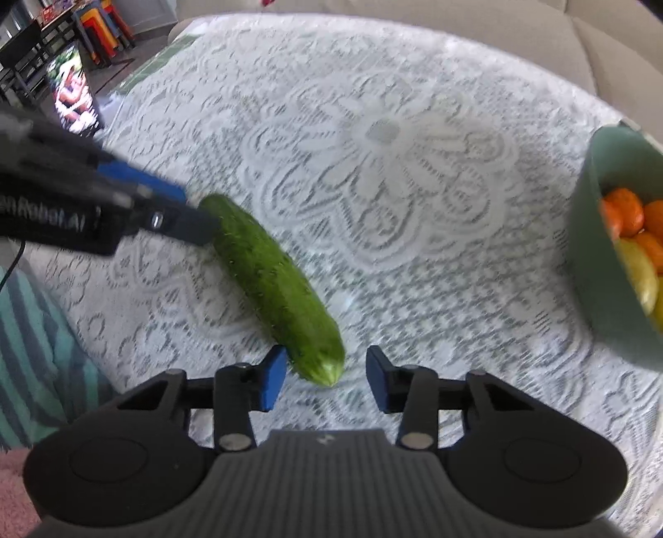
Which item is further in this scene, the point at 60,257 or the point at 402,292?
the point at 60,257

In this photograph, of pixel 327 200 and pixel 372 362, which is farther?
pixel 327 200

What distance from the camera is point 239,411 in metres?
0.068

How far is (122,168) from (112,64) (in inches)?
105.97

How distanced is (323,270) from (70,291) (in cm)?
25.8

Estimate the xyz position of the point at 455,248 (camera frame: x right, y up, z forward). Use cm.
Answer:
(9.1, 2.1, 20.5)

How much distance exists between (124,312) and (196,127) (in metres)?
0.213

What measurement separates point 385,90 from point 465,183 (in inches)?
5.63

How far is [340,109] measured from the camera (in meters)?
0.274

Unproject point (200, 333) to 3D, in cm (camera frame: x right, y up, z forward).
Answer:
(-8.9, -3.9, 20.5)

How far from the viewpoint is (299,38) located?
1.176 ft

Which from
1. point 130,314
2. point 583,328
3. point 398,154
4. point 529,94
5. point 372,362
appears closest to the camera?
point 372,362

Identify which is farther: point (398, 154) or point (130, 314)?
point (398, 154)

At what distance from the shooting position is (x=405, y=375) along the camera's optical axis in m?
0.096

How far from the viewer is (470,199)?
219 mm

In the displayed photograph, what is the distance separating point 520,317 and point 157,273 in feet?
0.905

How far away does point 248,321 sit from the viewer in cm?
20.4

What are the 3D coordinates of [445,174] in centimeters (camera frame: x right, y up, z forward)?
(9.7, 8.4, 23.0)

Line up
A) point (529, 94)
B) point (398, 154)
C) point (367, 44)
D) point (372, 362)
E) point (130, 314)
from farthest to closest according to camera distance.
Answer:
point (367, 44), point (529, 94), point (398, 154), point (130, 314), point (372, 362)

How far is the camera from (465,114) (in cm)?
25.6

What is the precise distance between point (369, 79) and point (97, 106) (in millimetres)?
364

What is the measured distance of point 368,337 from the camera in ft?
0.625

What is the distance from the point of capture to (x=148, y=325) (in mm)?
211
